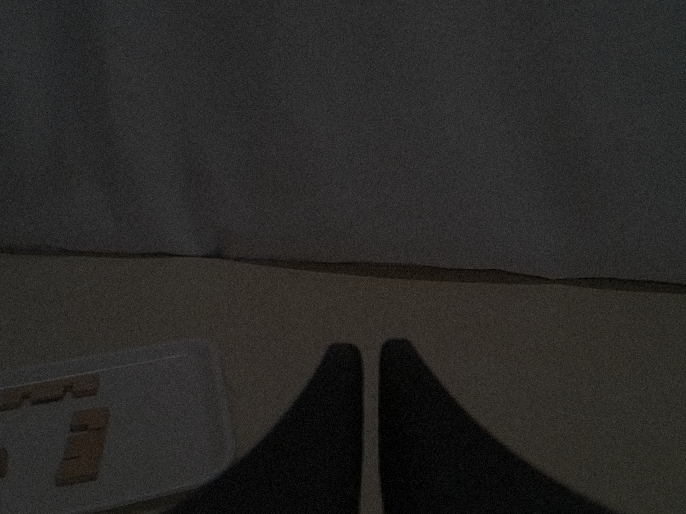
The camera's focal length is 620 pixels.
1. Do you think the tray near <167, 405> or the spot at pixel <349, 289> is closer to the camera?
tray near <167, 405>
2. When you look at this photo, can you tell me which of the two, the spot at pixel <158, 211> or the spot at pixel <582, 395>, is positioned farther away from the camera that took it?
spot at pixel <158, 211>
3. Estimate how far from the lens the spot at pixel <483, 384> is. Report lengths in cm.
51.1
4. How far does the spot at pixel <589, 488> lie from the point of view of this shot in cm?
40.5
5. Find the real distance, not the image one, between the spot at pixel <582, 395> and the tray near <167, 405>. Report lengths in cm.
33.1
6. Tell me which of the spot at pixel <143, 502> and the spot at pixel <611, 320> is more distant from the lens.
spot at pixel <611, 320>
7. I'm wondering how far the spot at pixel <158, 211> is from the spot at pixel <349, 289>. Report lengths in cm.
25.6
